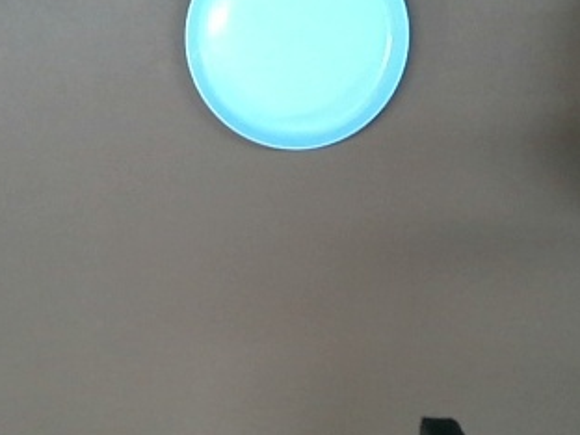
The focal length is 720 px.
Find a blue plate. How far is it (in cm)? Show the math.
Location: (296, 15)
Endpoints: (186, 36), (408, 36)
Size in the image = 408 − 186 = 222 px
Physical size ≈ 18.4 cm
Distance = focal length × physical size ÷ size in the image = 720 × 18.4 ÷ 222 = 59.7 cm
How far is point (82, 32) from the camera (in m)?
0.63
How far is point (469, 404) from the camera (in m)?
0.67
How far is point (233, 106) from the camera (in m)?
0.62
